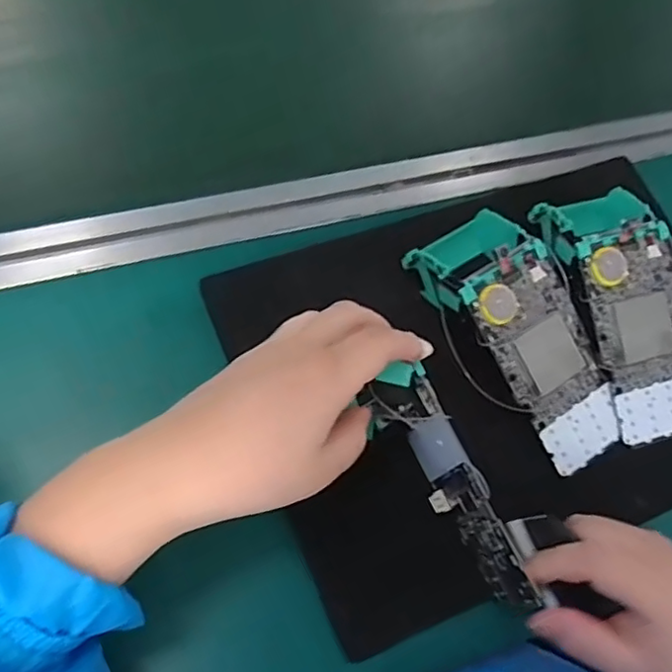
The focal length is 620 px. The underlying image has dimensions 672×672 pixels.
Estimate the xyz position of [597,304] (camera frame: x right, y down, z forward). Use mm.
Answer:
(167, -18, 402)

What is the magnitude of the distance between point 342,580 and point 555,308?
22.1cm

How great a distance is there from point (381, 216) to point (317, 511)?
0.696ft

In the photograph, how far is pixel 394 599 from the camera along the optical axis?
0.39 metres

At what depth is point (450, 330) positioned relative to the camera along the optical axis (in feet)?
1.30

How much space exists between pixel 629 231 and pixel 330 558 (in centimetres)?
28.5

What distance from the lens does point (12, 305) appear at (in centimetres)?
38.9

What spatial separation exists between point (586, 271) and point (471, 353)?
0.306 ft

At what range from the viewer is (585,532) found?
1.004ft

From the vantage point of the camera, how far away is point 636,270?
16.16 inches

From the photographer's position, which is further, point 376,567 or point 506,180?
point 506,180

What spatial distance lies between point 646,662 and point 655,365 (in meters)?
0.19

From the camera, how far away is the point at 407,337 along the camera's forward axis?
313 millimetres

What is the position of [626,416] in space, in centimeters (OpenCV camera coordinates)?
(18.8, 5.3, 39.8)

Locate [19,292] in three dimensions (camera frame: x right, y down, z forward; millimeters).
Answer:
(-199, -26, 391)

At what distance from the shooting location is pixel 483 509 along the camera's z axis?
306mm

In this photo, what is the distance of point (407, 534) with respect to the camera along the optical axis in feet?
1.31

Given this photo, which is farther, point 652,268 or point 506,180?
point 506,180

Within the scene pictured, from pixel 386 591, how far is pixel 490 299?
198mm

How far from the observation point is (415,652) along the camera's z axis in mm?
323
